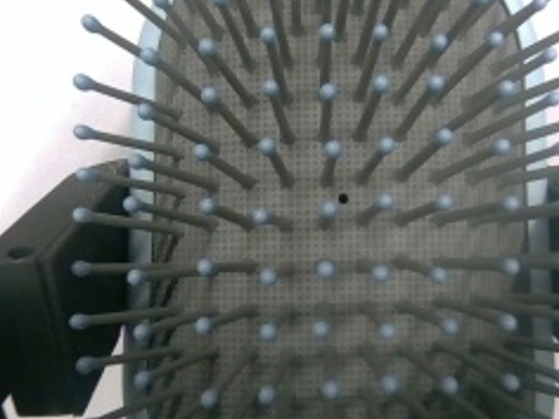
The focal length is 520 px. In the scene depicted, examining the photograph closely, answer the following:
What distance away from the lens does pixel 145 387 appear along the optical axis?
0.274ft

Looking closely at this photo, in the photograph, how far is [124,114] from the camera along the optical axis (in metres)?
0.15

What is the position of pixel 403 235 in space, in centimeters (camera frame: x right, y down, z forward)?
(2.1, 0.4, 8.7)

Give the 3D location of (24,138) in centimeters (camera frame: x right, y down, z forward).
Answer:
(-7.4, -2.0, 15.3)

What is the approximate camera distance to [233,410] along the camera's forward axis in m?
0.09

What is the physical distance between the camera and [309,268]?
0.284 ft

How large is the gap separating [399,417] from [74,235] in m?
0.06

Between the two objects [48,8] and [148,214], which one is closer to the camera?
[148,214]

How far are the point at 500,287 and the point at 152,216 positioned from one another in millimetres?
61

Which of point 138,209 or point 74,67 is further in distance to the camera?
point 74,67

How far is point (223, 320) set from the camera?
3.36 inches

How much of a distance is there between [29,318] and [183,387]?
2.7 cm

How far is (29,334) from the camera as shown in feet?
0.23

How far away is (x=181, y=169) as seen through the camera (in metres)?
0.09

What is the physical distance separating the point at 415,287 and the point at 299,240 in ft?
0.07

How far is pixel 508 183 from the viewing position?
0.09 m

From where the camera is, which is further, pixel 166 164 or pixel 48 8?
pixel 48 8

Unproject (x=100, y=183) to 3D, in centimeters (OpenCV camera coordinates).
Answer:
(-3.0, -0.4, 8.9)

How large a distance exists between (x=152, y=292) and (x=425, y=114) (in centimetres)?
5.6

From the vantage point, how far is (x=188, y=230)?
0.09 meters

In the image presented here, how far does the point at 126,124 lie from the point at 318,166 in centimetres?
8.3
